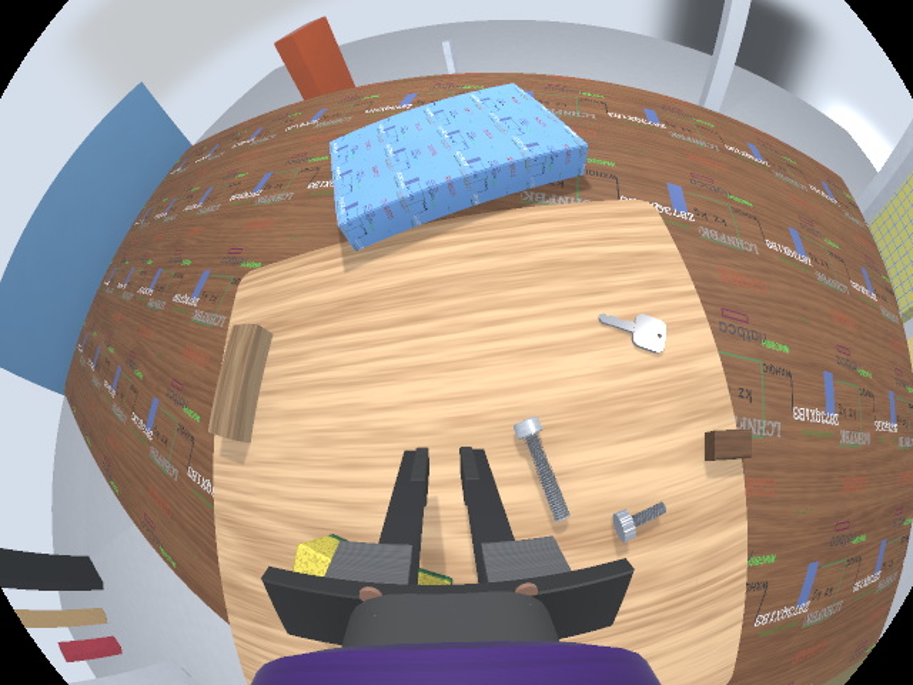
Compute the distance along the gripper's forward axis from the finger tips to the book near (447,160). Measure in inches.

Something like 3.5 in.

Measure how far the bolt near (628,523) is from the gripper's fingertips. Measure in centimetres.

10.9 cm in a straight line.

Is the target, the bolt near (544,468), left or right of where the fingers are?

My answer: right.

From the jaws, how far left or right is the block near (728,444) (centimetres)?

17.4 cm right, roughly.

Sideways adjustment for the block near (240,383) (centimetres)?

15.7 cm left, approximately.

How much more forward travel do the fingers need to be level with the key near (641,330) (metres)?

I'd say 0.029 m.

